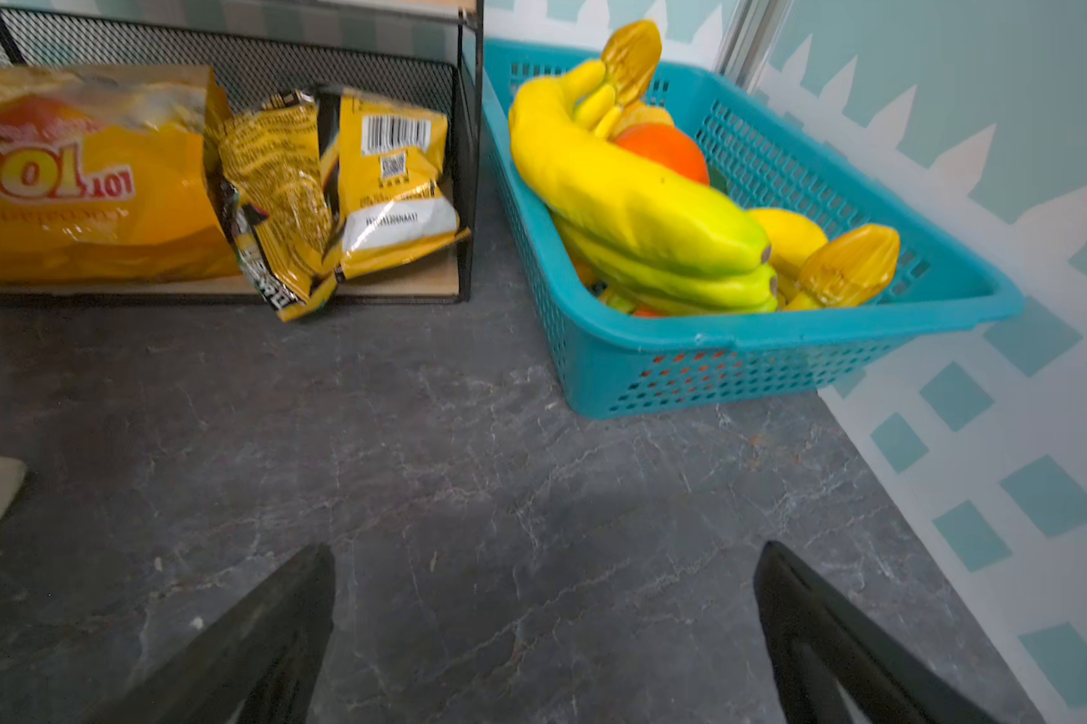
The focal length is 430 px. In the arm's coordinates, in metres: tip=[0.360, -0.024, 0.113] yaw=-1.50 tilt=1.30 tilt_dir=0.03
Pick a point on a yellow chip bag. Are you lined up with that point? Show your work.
Yellow chip bag: pixel (78, 155)
Where the gripper would land if it went straight down: (497, 684)
Offset right in the picture ≈ -0.219 m
Offset up in the picture ≈ 0.169 m
Picture right, in the arm's axes = (cos(yaw), sin(yaw)) = (cos(-1.50), sin(-1.50)) = (0.071, -0.997)
Picture up, in the arm's axes = (-sin(yaw), cos(yaw)) = (0.997, 0.071)
Move = offset right · picture right + offset up · picture up = -0.219 · (0.071, -0.997) + 0.169 · (0.997, 0.071) = (0.153, 0.230) m
Target = tip + move = (0.360, -0.024) + (0.153, 0.230) = (0.513, 0.206) m
Length of the move = √(0.153² + 0.230²) = 0.276 m
Lined up (within 0.02 m)? 0.276 ≥ 0.02, so no
